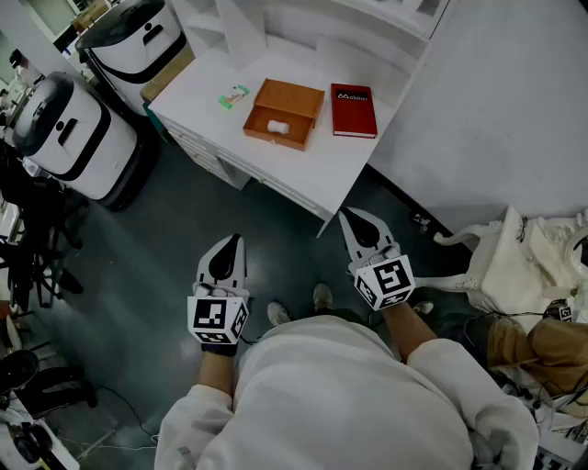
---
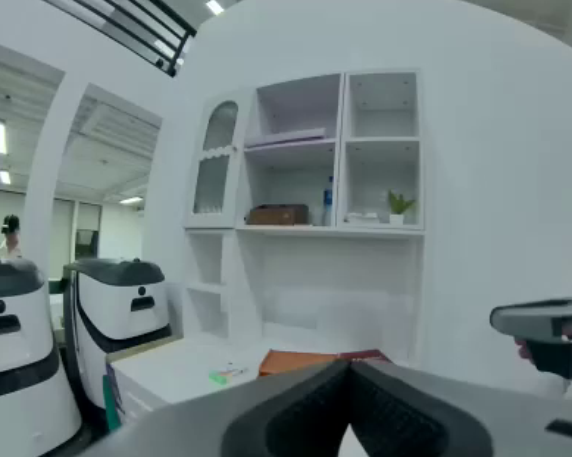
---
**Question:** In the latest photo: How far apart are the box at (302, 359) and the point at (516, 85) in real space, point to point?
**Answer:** Close to 164.6cm.

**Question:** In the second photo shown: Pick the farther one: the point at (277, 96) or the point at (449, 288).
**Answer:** I'd go with the point at (277, 96).

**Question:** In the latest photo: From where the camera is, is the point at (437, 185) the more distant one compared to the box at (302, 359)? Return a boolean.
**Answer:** true

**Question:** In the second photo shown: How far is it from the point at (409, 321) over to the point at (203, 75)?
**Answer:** About 245.6cm, straight-line.

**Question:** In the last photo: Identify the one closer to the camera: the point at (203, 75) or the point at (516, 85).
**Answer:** It's the point at (516, 85).

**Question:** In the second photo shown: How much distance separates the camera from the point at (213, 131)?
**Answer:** About 106.9cm.

